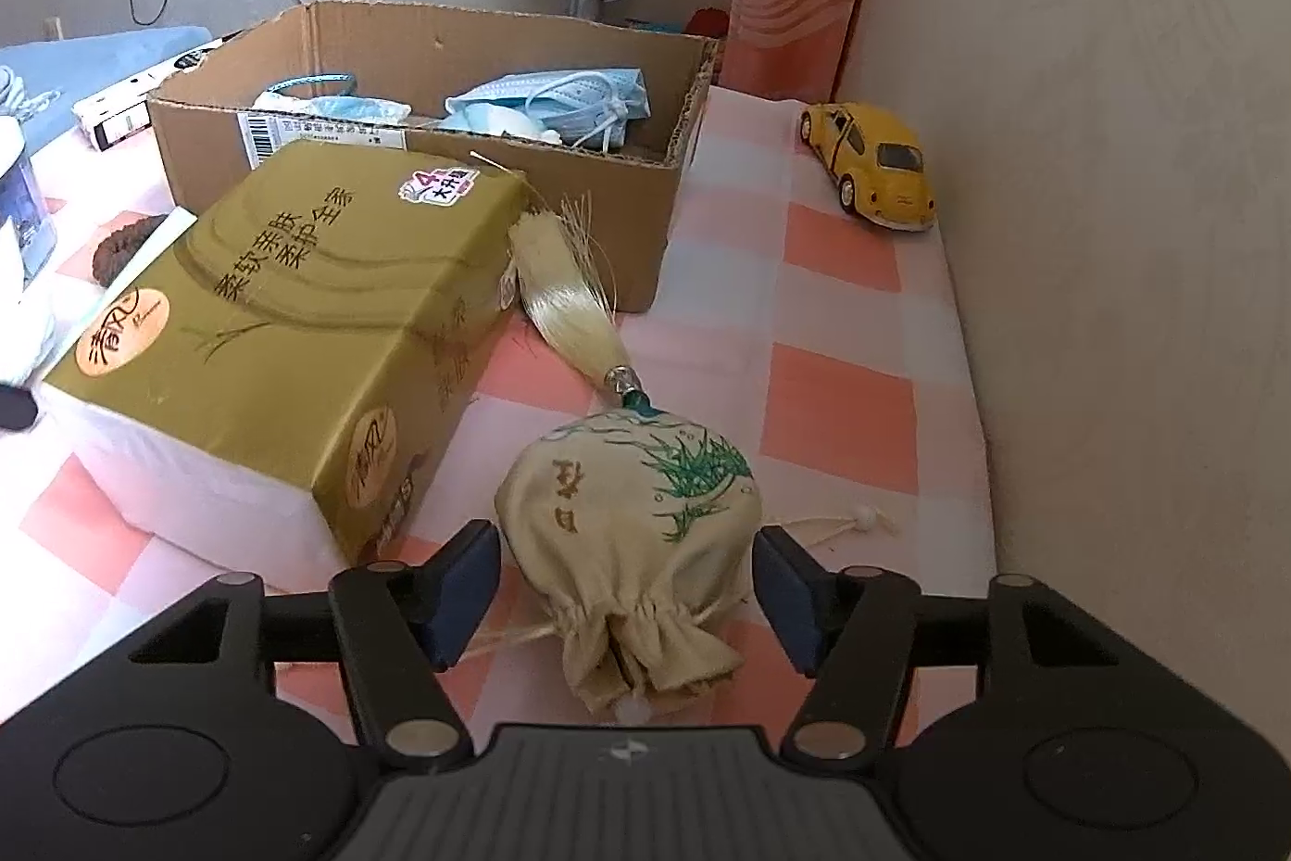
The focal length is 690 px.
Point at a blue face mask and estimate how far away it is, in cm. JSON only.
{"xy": [587, 105], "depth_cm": 29.3}
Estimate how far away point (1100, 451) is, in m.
0.158
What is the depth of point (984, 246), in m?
0.270
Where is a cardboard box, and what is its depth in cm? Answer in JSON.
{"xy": [418, 55], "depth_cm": 32.3}
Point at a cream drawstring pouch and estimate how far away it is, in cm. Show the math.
Pixel: (629, 514)
Endpoints: (544, 599), (760, 506)
Size in pixels = sqrt((760 - 544)**2 + (599 - 506)**2) = 235 px
True size ~ 4.6 cm
Depth = focal length * true size / size in pixels = 690 * 4.6 / 235 = 13.5 cm
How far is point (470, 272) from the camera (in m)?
0.183
